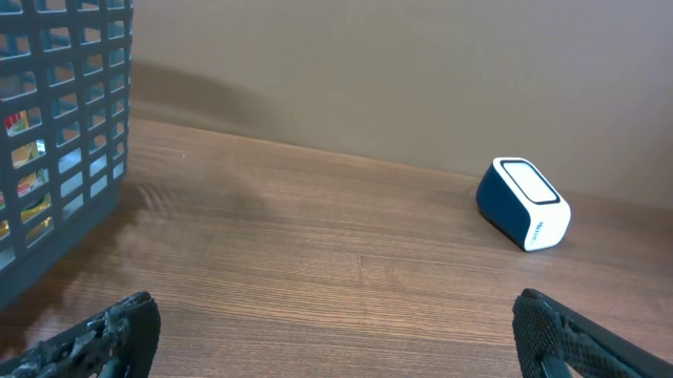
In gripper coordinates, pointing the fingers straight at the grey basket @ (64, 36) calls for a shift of 0.20 metres to the left and 0.06 metres up.
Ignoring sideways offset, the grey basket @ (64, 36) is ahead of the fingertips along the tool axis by 0.20 metres.
